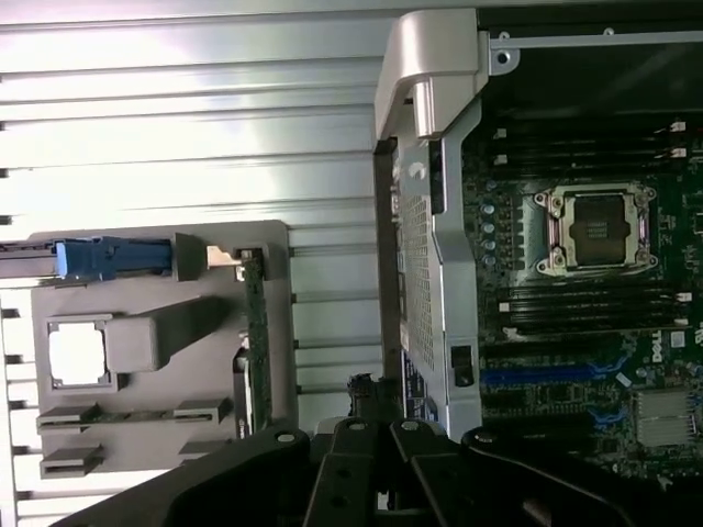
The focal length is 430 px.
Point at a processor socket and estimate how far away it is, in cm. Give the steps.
Position in the image: (597, 222)
Endpoints: (547, 231), (648, 228)
Span in the image = sqrt((648 - 547)**2 + (231 - 228)**2) = 101 px
True span ~ 8.3 cm
Distance from the camera = focal length * true span / span in the image = 430 * 8.3 / 101 = 35.3 cm
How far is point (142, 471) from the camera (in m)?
0.37
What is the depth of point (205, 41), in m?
0.36
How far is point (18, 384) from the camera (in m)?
0.37
